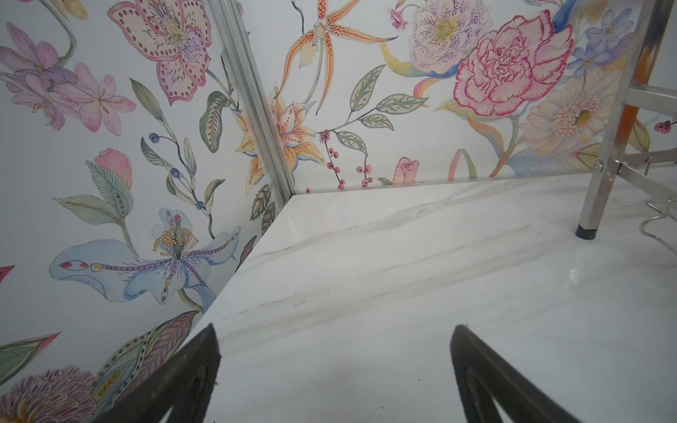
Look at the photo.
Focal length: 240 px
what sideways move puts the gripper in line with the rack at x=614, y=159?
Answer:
right 273 mm
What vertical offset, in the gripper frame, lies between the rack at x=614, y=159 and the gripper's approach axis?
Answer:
up 22 mm
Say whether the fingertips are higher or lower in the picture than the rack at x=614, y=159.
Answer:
lower
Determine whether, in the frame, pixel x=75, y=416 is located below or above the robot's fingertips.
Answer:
below
